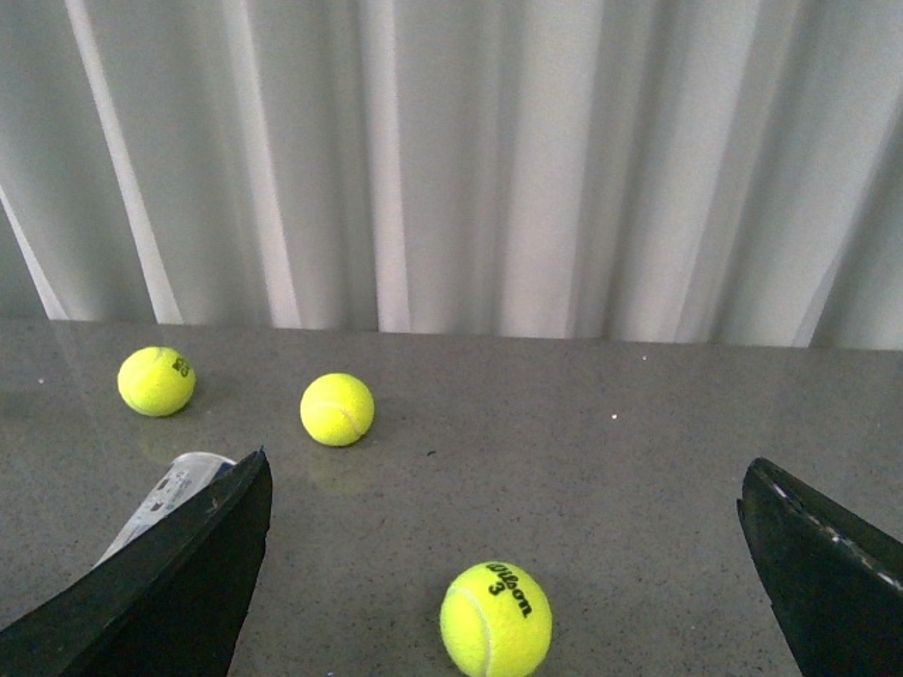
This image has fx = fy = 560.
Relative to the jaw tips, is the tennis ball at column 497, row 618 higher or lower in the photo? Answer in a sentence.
In the photo, the tennis ball at column 497, row 618 appears lower than the jaw tips.

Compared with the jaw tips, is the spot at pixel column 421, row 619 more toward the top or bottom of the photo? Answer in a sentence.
The spot at pixel column 421, row 619 is nearer the bottom of the photo than the jaw tips.

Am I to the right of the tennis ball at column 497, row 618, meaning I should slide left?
no

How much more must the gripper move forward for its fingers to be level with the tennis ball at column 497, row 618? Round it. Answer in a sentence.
Only counting the approach direction, the tennis ball at column 497, row 618 is forward of the fingertip plane by 5 in.

